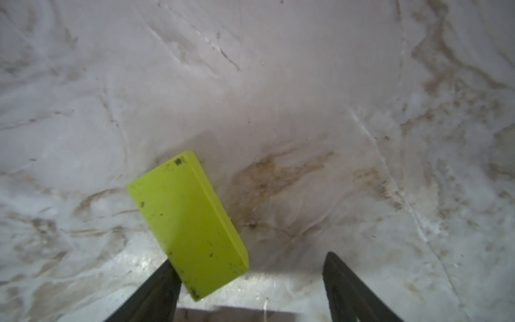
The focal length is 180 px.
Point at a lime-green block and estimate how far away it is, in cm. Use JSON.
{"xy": [174, 197], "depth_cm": 8.1}
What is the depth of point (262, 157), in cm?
9.6
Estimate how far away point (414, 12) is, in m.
0.10
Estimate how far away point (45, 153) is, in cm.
8.8
